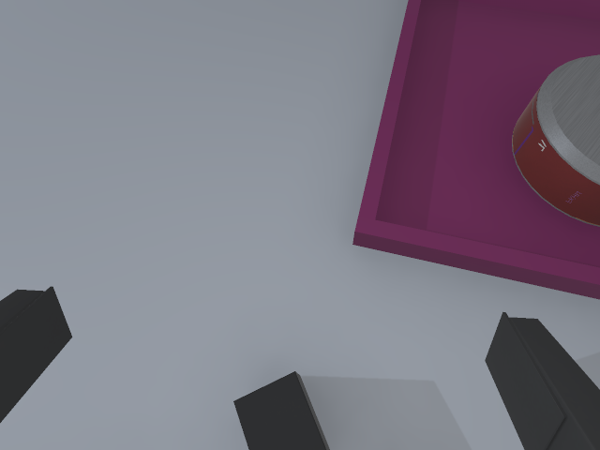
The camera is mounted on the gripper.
[INFO] sensor-to-tray at (x=481, y=175) distance: 18.8 cm
[INFO] distant one of the block at (x=280, y=417), the spot at (x=416, y=67): The spot at (x=416, y=67)
[INFO] depth margin the spot at (x=419, y=118) over the spot at (x=52, y=407): 4.8 cm
[INFO] real distance the block at (x=280, y=417) to the tray at (x=481, y=175): 15.0 cm
[INFO] foreground pick, the spot at (x=98, y=148) vs the spot at (x=353, y=408): The spot at (x=353, y=408)
[INFO] the spot at (x=72, y=351) depth: 16.8 cm
[INFO] the spot at (x=242, y=248) distance to camera: 18.3 cm
